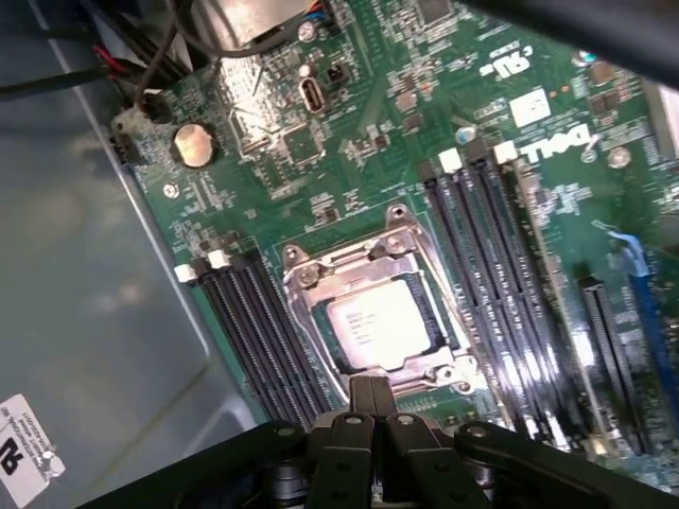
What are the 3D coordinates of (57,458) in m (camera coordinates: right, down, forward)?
(-0.094, 0.066, 0.137)

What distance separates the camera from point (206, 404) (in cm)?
21.4

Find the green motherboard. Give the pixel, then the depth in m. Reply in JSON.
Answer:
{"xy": [424, 127], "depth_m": 0.183}

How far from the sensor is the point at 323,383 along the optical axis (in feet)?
0.749

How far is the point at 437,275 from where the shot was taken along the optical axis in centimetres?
19.7

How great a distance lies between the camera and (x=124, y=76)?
0.188 meters

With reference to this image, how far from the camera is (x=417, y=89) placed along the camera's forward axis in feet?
0.589

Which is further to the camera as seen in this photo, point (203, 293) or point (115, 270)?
point (203, 293)

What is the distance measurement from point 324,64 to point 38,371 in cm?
16.3

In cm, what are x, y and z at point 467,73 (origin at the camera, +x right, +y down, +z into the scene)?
(5.4, -7.8, 17.4)

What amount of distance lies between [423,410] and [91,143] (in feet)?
0.702

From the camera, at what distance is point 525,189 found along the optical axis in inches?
7.14

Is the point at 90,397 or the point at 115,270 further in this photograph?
the point at 115,270

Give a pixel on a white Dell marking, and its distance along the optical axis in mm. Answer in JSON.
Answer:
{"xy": [557, 139], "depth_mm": 174}

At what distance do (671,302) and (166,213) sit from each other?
23.1 cm

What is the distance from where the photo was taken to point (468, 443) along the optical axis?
0.312 feet

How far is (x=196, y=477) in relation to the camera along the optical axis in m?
0.082

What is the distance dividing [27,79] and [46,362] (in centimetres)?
12.2

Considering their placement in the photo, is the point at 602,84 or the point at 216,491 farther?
the point at 602,84
